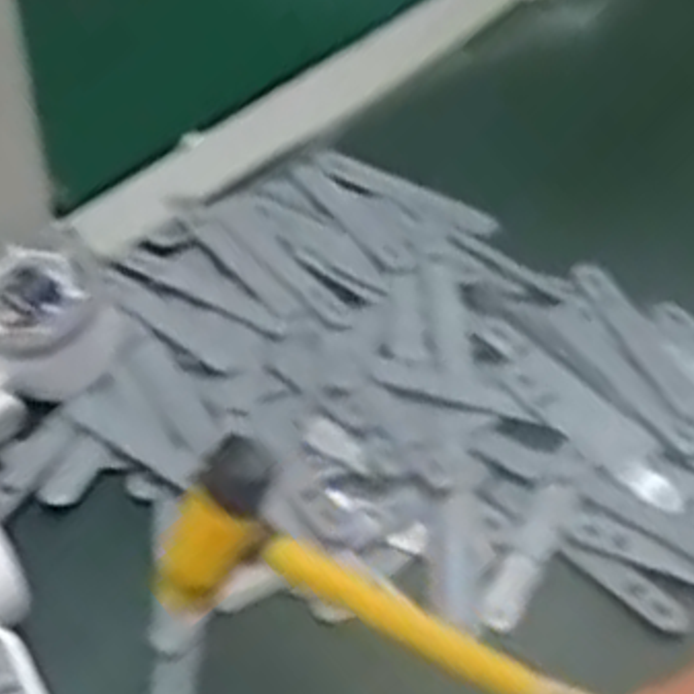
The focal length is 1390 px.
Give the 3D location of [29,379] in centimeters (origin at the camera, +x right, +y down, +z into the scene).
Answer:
(-13.4, 1.4, 58.4)

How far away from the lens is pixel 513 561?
558mm

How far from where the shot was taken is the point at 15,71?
1.768 ft

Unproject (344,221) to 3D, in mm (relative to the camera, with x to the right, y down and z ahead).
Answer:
(-1, -59, 662)

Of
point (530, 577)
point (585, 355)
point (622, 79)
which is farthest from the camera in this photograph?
point (622, 79)

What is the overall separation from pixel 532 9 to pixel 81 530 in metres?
0.413

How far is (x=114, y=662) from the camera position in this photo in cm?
51.8

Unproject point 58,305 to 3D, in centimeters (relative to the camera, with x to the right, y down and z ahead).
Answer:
(-11.9, -1.7, 57.2)

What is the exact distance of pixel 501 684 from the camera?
44.9 centimetres

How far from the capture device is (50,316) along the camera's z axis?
1.863 feet

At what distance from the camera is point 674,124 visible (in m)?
0.780

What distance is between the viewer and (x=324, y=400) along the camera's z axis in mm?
586

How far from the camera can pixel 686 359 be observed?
2.057 feet

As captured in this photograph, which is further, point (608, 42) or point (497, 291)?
point (608, 42)

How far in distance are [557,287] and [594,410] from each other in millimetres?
70

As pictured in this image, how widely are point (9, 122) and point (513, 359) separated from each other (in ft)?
0.781

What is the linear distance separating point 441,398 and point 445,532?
0.066 metres

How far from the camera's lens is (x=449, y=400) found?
598mm

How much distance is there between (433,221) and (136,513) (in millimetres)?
210

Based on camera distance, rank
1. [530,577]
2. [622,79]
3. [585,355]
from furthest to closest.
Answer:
1. [622,79]
2. [585,355]
3. [530,577]

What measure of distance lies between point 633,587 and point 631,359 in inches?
4.47

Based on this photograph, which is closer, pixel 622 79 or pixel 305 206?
pixel 305 206

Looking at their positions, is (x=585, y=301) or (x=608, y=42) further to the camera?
(x=608, y=42)
